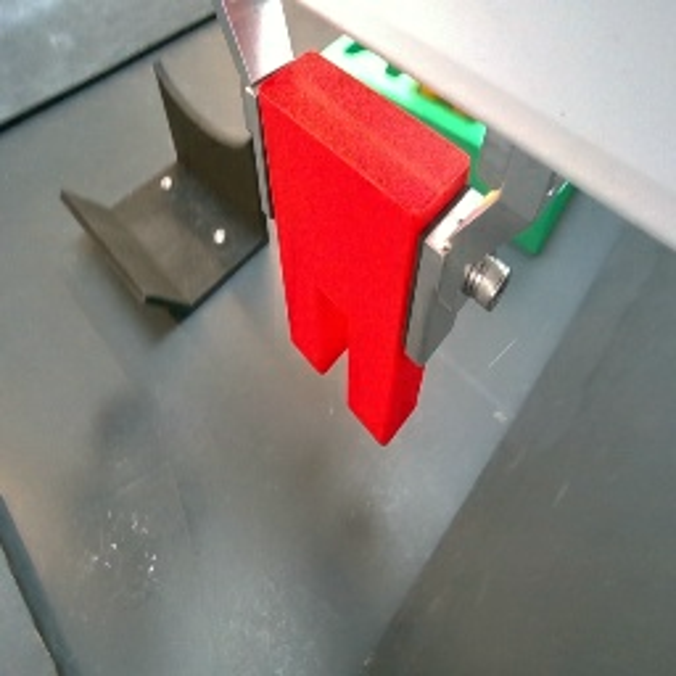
3D dist the spot at pixel column 357, row 653 to the spot at pixel column 252, row 238 (centimetres) ... 23.1
nearest to cam (the spot at pixel column 252, row 238|the spot at pixel column 349, row 294) ... spot at pixel column 349, row 294
the spot at pixel column 349, row 294 distance from the spot at pixel column 141, row 413 (centimetres) ... 19.0
shallower of the spot at pixel column 357, row 653 and the spot at pixel column 561, row 365 ... spot at pixel column 357, row 653
